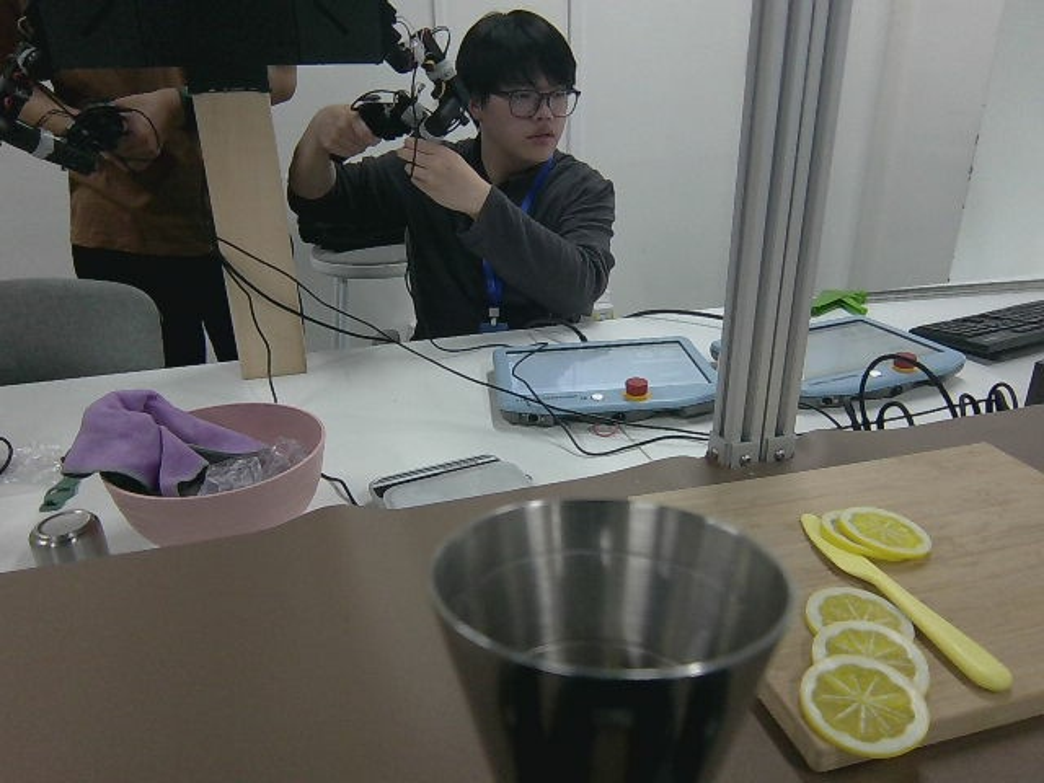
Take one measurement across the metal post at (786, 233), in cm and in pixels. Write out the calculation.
True size: about 6.7 cm
Opposite edges: (733, 228), (819, 236)
Size in pixels = sqrt((819 - 733)^2 + (236 - 228)^2) = 86 px
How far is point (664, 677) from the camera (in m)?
0.15
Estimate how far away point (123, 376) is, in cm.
113.8
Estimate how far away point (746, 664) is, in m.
0.17
